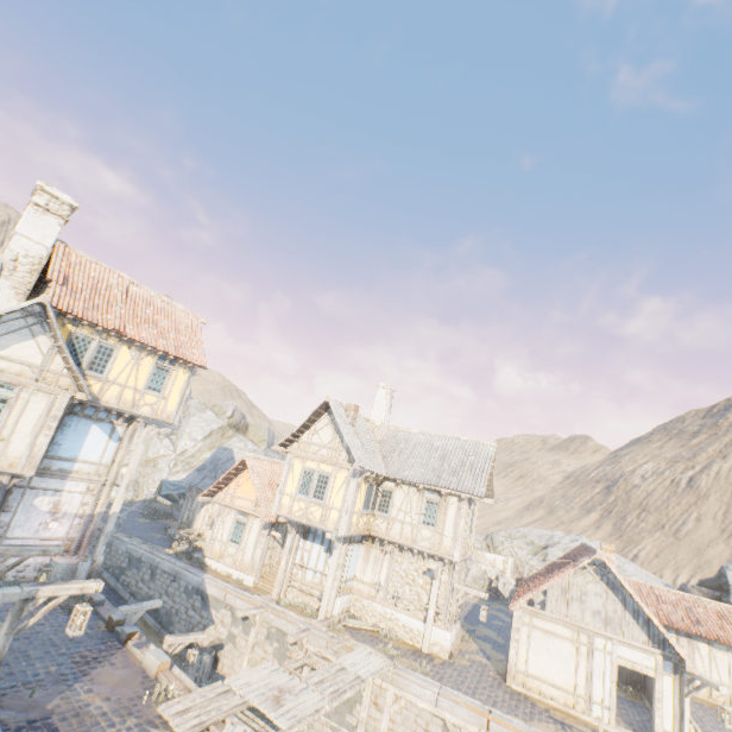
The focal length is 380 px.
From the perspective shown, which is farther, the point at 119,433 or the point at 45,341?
the point at 119,433

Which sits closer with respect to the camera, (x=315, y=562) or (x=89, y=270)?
(x=89, y=270)

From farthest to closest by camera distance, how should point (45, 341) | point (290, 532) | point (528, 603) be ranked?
point (290, 532) → point (528, 603) → point (45, 341)

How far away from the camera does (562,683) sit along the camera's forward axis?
1511 centimetres

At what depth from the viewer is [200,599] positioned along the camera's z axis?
18.7m

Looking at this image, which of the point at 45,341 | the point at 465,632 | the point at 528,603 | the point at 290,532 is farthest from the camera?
the point at 465,632

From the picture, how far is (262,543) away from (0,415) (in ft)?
42.8

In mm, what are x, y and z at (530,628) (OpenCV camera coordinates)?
(6920, 11069, 16076)

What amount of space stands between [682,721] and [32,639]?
2144 centimetres

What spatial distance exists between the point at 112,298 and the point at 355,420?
41.2 feet

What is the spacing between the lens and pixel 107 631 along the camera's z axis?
40.7ft

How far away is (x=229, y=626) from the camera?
1763cm

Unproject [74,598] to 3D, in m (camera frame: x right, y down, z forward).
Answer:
(-10.84, 8.65, 14.05)

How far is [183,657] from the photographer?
1761 cm

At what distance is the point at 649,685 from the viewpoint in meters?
17.2

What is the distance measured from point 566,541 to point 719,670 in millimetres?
18004

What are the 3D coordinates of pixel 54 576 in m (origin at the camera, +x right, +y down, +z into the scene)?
(-11.47, 7.78, 13.91)

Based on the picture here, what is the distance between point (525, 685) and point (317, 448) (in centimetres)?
1304

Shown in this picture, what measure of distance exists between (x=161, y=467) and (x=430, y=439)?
37.2 metres

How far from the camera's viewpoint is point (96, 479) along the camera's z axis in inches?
629

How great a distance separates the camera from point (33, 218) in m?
15.1

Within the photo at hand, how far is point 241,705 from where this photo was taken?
32.8 ft

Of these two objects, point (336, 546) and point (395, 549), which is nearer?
point (336, 546)
